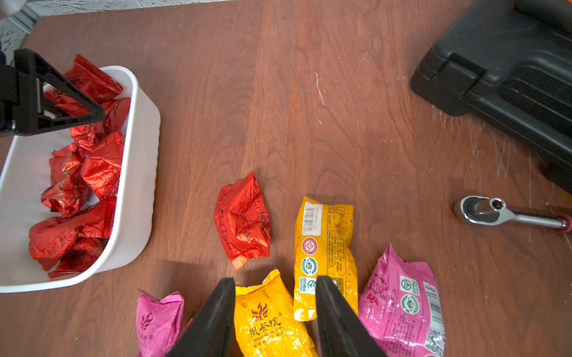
The lateral correction needed for the ratchet wrench at pixel column 494, row 211 is to the right.
The ratchet wrench at pixel column 494, row 211 lies ahead of the gripper tips, along the gripper axis, by eight centimetres.
